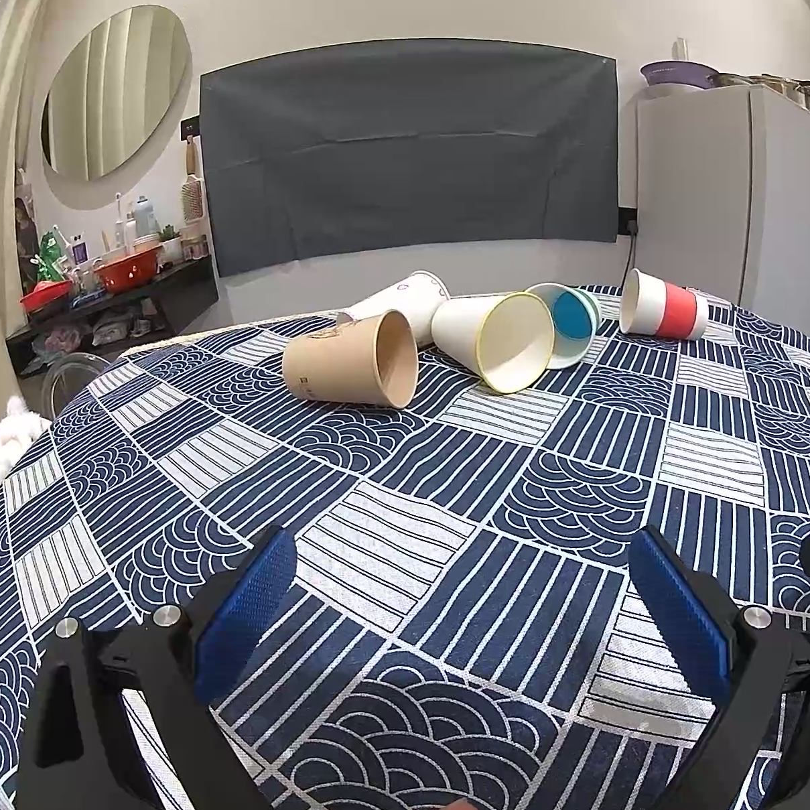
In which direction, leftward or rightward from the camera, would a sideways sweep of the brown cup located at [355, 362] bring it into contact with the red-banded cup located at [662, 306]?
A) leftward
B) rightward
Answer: B) rightward
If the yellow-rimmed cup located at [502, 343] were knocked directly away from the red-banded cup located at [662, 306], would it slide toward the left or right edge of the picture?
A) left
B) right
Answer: A) left
